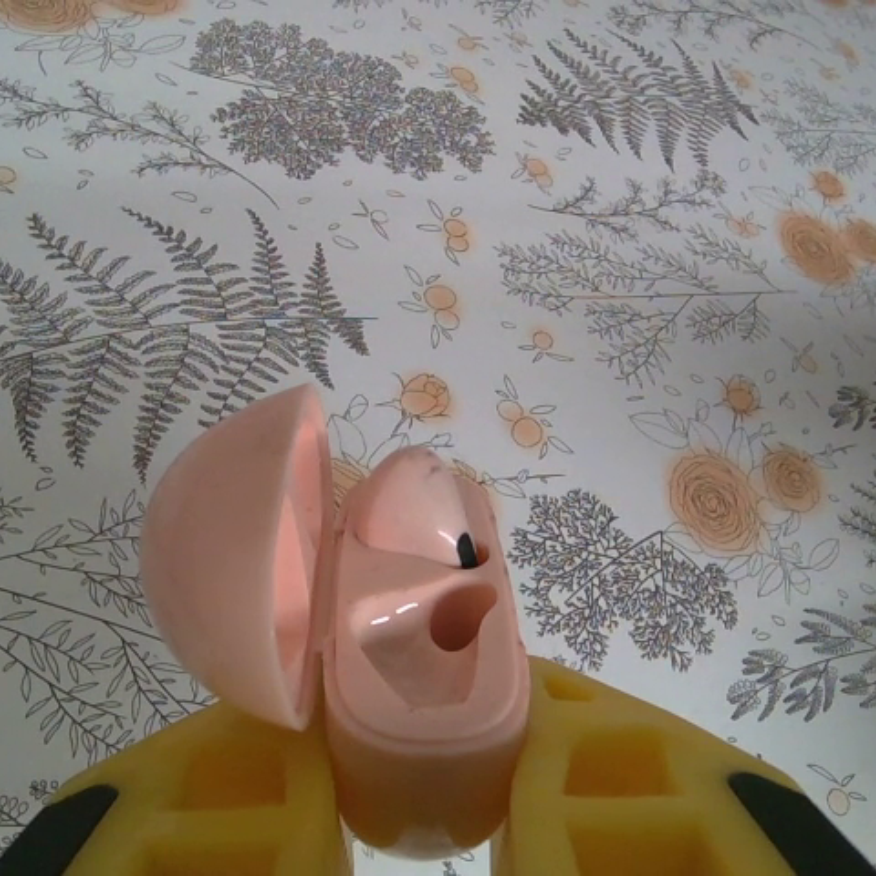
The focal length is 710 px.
If this photo were flipped top to bottom, which half would the lid appear in, right or left? Answer: left
The lid lands on which side, right or left, if the image is flipped side-to-side? Answer: right
